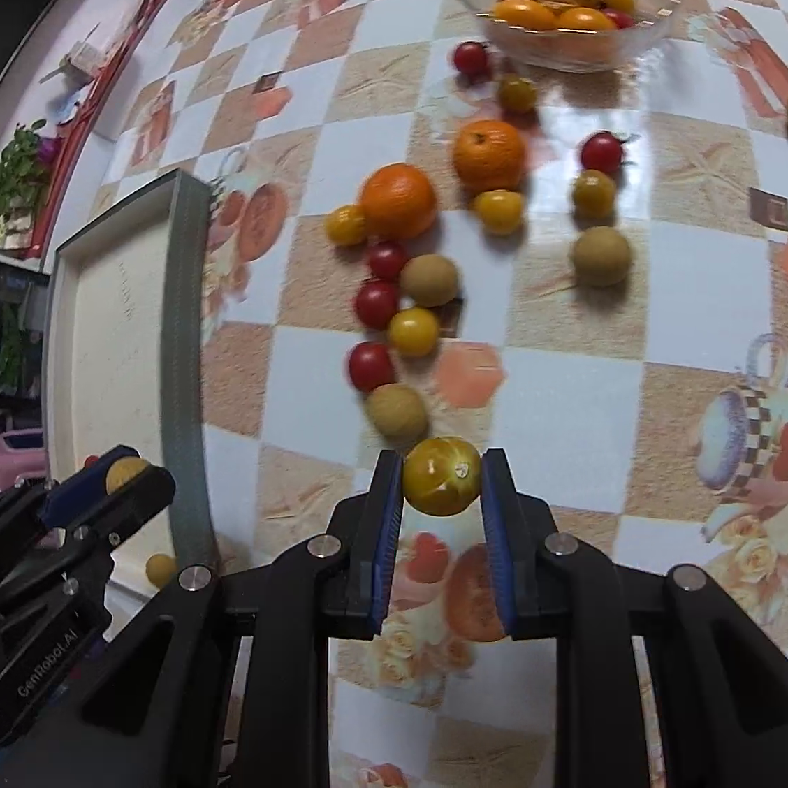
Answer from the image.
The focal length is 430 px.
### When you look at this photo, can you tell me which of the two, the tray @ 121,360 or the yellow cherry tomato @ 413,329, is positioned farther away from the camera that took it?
tray

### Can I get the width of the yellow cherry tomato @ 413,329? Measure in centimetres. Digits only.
2.2

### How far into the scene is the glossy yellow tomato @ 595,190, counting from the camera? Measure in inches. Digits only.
6.6

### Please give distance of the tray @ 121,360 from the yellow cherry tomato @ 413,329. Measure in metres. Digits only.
0.251

